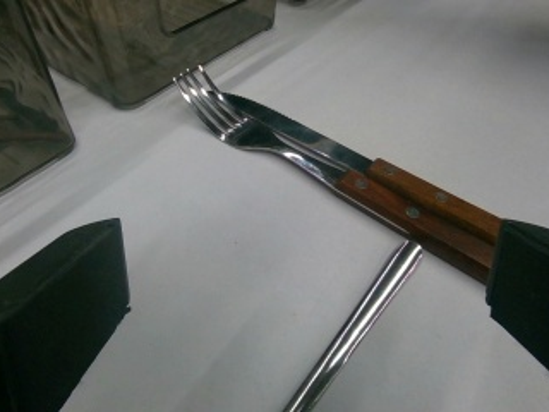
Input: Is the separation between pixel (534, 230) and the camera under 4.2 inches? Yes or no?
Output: yes
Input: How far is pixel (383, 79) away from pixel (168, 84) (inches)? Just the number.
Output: 6
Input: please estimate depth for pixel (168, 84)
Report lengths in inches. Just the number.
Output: 9
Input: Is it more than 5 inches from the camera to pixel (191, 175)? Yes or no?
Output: yes
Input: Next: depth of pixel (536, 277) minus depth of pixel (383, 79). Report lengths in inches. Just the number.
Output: -7
